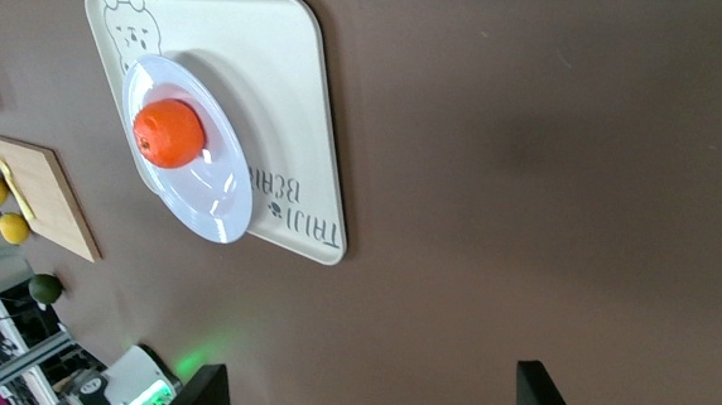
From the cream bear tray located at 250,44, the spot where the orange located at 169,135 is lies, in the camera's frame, 107 millimetres left, 77 millimetres down and 64 millimetres forward.
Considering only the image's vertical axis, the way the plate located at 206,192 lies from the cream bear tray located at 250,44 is down.
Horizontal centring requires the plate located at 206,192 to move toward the right.
